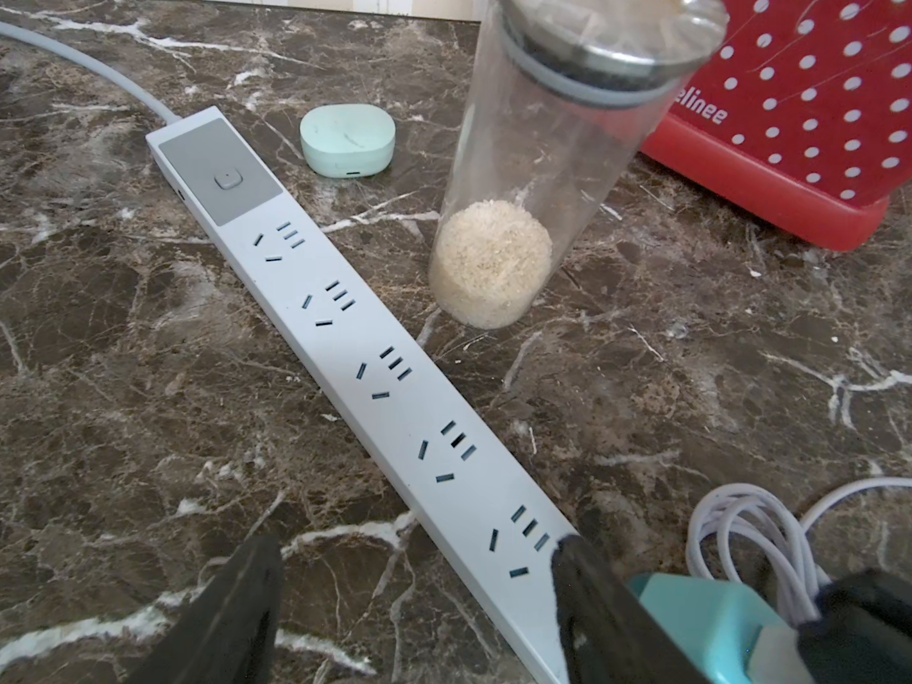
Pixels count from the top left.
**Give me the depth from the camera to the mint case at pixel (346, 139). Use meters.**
Around 0.263 m

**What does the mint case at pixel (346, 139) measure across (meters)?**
Around 0.058 m

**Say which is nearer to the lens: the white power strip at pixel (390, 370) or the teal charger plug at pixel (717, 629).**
The teal charger plug

